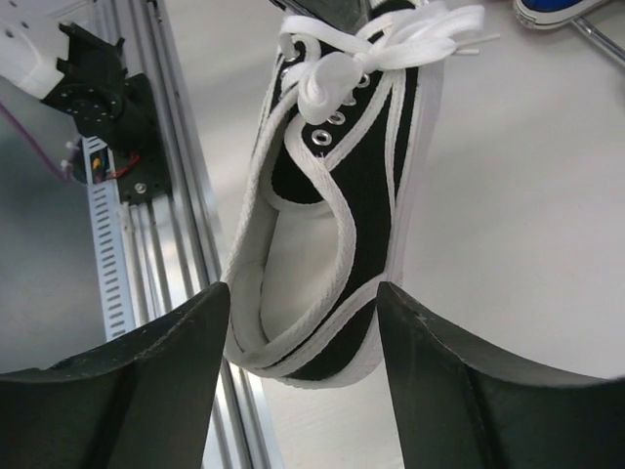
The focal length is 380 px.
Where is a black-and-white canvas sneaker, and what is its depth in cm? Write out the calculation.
Location: (350, 109)
Edges: (253, 155), (412, 204)
Size in the image = sqrt((412 - 253)^2 + (204 - 155)^2) = 166 px
True size: about 8.0 cm
Distance from the camera = focal length * true size / size in the image = 380 * 8.0 / 166 = 18.3 cm
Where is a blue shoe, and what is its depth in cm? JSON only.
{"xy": [537, 14], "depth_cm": 39.9}
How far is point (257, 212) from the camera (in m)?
0.194
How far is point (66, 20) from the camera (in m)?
0.631
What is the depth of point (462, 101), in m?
0.440
